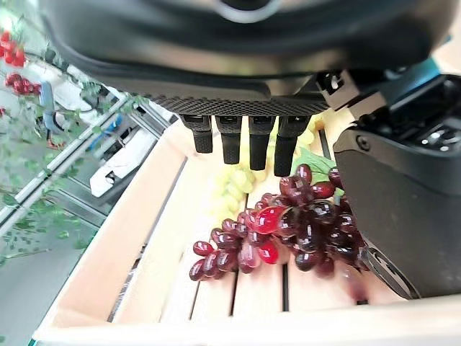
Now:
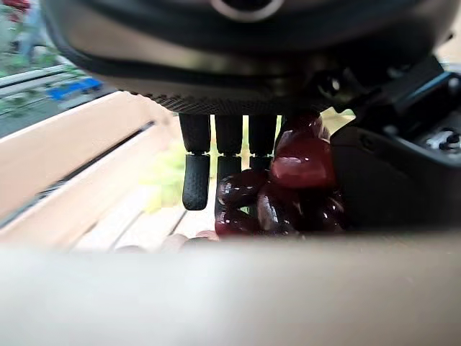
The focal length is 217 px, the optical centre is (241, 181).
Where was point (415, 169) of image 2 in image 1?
on the gripper
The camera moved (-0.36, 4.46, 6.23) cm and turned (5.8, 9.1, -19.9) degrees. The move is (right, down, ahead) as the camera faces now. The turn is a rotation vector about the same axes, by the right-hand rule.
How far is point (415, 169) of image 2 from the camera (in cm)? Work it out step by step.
Same point in image 1: it moves with the camera, so can't triangulate
Estimated depth ≈ 5.0 cm
